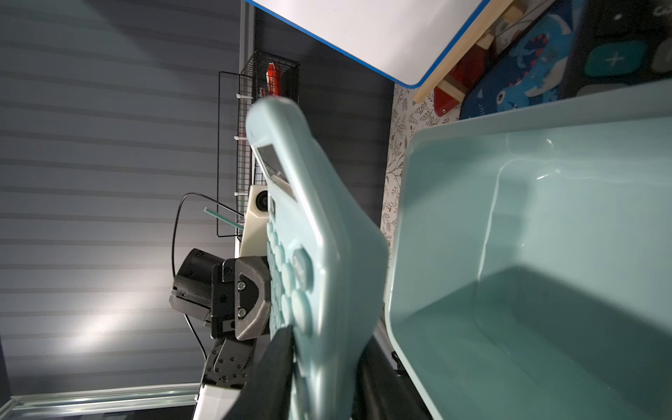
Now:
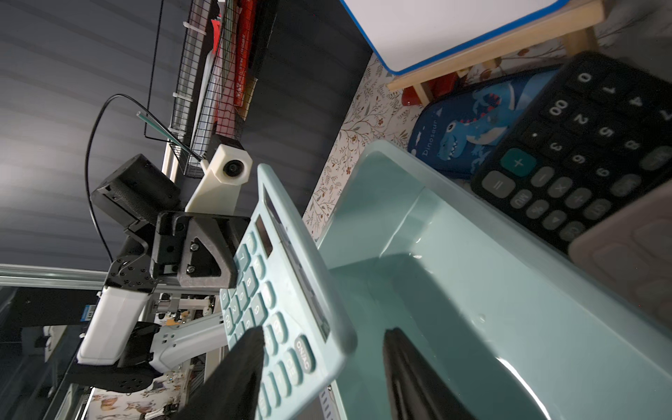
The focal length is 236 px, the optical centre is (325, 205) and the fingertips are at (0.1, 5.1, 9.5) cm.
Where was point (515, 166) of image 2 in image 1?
[613, 65]
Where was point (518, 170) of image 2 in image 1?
[620, 67]
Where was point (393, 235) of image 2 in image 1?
[485, 242]
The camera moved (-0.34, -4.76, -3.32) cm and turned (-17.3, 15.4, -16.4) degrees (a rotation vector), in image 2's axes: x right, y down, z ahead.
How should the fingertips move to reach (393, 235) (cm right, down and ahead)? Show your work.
Match in image 1: (485, 242)
Lens distortion: small
With the camera's turn undone = (485, 242) rotated by (17.3, -15.4, 16.4) degrees = (398, 200)
Parallax in y = 200 - 235 = -35 px
Pixels from centre = 200 - 205 = -5 px
Depth = (focal length × move down - pixels from centre × move ahead) / parallax = (236 × (-4.76) - (-5) × (-3.32)) / (-35) = (-1123.36 - 16.6) / (-35) = -1139.96 / (-35) = 32.6 cm
Right of the camera ≈ 9.3 cm
Down from the camera ≈ 3.8 cm
From the fingertips = (right, down, depth) - fingertips = (9.3, 3.8, 32.6) - (0.1, 5.1, 9.5) = (9.2, -1.3, 23.1) cm
If I closed now, would that point be between the fingertips? no
